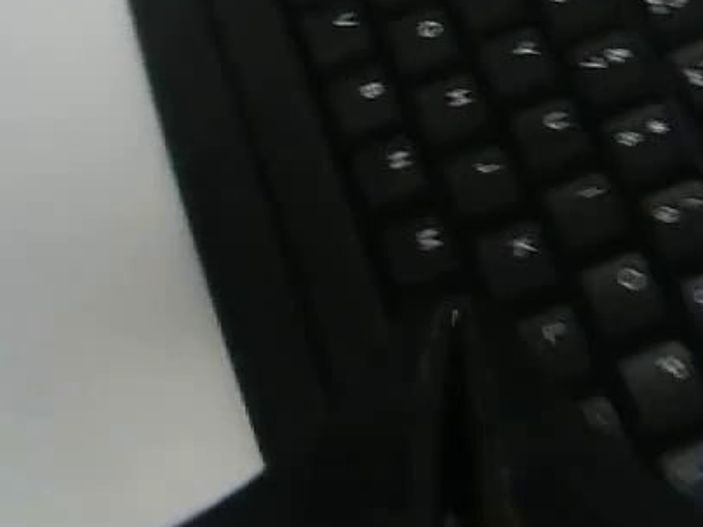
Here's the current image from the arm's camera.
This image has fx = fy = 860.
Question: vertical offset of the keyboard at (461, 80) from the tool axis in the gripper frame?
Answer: Up 2.2 cm.

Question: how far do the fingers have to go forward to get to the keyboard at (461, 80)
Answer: Approx. 9.5 cm.

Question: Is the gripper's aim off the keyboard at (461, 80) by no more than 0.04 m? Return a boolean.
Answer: True

